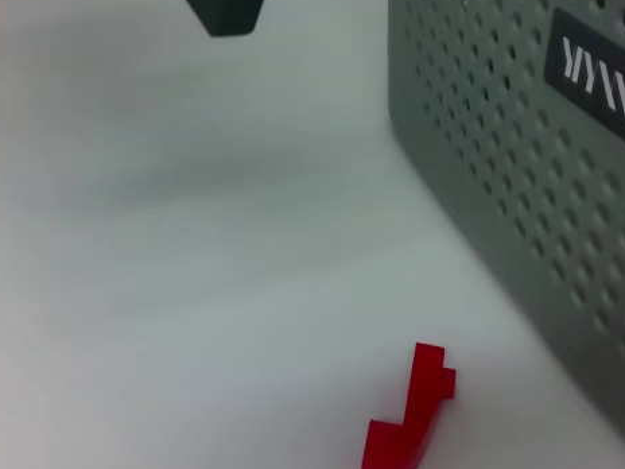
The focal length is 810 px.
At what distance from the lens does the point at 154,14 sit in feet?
1.51

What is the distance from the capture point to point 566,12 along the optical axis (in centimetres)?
20.8

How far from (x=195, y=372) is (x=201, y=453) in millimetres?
31

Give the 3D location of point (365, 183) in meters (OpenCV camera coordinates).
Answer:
(0.022, -0.021, 0.342)

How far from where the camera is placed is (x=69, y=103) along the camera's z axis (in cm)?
39.6

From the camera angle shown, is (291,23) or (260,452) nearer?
(260,452)

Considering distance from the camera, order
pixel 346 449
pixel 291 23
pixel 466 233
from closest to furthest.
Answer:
pixel 346 449
pixel 466 233
pixel 291 23

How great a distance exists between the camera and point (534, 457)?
247 millimetres

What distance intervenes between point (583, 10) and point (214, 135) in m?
0.20

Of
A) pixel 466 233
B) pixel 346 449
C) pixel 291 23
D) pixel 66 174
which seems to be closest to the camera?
pixel 346 449

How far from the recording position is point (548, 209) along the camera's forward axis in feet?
0.80

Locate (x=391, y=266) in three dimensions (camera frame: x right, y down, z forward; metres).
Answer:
(0.029, 0.012, 0.306)

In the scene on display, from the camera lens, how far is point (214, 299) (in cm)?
29.7

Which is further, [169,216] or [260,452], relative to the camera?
[169,216]

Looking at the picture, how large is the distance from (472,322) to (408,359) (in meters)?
0.03

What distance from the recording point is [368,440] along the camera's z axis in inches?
9.26

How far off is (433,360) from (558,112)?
0.275 ft

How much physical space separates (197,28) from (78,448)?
263mm

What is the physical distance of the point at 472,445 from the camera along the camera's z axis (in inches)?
9.87

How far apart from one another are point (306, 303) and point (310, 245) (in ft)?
0.10

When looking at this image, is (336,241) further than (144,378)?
Yes

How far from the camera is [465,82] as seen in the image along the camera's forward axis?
27.0 cm

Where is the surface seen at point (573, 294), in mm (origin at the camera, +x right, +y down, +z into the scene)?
(76, 17, 245)
